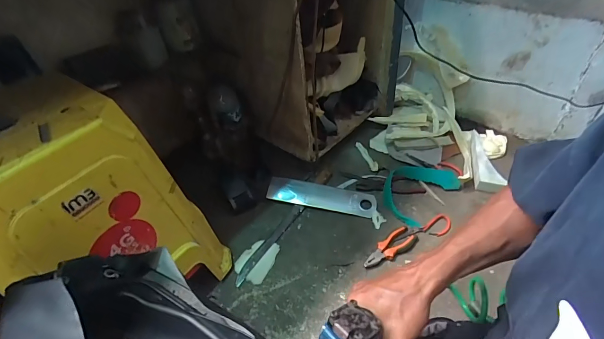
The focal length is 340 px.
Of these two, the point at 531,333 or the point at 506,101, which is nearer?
the point at 531,333

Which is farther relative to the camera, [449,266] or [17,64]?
[17,64]

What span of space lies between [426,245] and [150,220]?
2.109 ft

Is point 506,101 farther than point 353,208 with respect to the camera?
Yes

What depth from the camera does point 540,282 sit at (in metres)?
0.27

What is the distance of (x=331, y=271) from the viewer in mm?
811

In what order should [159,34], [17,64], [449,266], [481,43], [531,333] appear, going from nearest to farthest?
1. [531,333]
2. [449,266]
3. [17,64]
4. [159,34]
5. [481,43]

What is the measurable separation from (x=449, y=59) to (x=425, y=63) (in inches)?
3.25

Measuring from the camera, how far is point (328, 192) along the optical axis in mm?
942

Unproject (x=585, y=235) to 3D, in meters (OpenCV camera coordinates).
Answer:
(0.197, 0.046, 0.234)

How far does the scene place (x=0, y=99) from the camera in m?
0.57

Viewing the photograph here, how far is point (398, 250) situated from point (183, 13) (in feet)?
2.58

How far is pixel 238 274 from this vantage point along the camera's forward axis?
0.81m

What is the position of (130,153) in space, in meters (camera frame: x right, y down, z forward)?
(-0.274, -0.026, 0.539)

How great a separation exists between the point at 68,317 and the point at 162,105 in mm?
687

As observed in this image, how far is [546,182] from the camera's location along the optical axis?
322 mm

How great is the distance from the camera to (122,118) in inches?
20.77

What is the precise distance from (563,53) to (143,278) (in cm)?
119.1

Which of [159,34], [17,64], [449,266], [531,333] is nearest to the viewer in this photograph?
[531,333]

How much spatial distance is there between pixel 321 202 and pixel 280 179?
0.461 ft

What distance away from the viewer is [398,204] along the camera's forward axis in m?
0.94

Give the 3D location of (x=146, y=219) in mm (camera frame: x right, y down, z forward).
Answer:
(-276, 89, 596)

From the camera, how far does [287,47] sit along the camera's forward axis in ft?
2.49
